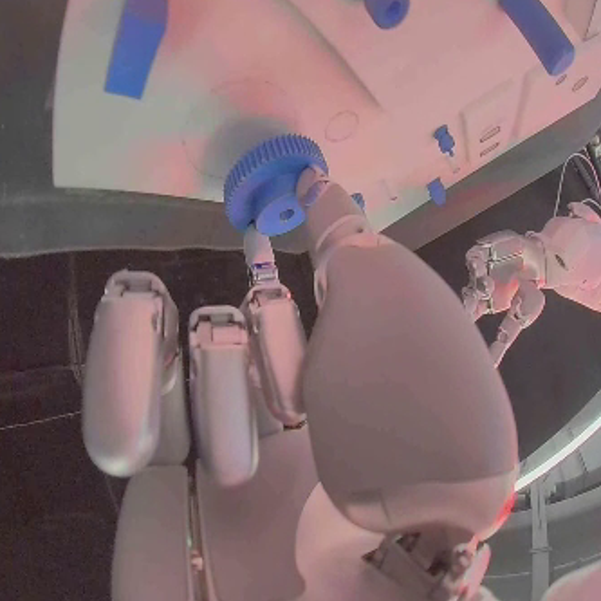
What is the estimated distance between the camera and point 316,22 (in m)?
0.062

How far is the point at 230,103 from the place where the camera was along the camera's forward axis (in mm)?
98

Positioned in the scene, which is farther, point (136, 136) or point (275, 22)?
point (136, 136)

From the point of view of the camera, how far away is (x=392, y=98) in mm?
109

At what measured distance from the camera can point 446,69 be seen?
0.093 m

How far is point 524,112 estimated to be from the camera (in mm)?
148

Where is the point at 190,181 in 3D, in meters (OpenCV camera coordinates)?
(-0.069, -0.058, 0.136)

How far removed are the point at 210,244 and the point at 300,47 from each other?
175mm

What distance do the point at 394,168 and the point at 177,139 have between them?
0.185 metres

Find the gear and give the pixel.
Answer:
[277, 183]

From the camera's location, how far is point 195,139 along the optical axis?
0.109 m

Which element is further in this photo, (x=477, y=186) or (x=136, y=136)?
(x=477, y=186)

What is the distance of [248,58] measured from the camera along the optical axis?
3.13 inches

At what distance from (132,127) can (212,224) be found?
0.112 metres

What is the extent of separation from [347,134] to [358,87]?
0.035 meters

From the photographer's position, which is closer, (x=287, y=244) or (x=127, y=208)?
(x=127, y=208)

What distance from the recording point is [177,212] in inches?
6.37

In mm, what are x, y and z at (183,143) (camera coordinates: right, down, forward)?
(-62, -63, 107)
